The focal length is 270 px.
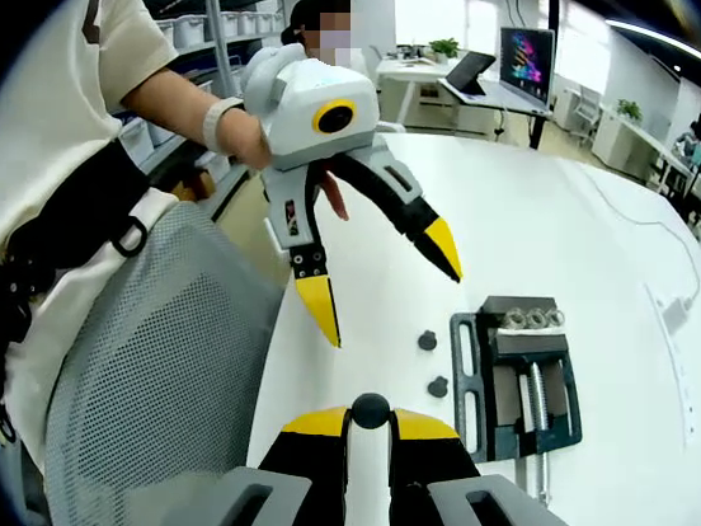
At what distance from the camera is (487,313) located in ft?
0.73

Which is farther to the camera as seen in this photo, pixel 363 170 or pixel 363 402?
pixel 363 170

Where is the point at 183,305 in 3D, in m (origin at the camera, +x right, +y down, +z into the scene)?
(-0.158, 0.038, 0.218)

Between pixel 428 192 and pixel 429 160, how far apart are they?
121mm

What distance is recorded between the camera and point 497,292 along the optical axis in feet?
0.90

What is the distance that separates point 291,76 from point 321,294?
5.34 inches

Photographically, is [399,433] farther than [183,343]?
No

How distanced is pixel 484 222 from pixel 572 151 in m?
3.38

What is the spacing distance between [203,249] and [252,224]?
1545mm

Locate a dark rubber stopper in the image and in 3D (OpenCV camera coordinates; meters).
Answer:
(371, 409), at (0.009, 0.068, 0.112)

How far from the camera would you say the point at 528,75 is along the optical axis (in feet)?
1.66

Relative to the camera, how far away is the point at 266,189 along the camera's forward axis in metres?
0.18

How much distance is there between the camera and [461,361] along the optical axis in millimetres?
224

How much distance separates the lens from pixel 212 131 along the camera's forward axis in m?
0.20

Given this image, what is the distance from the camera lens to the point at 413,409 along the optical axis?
204mm

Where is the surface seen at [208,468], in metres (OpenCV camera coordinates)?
(-0.143, 0.196, 0.179)

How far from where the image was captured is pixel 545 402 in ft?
0.54

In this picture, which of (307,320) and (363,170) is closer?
(363,170)
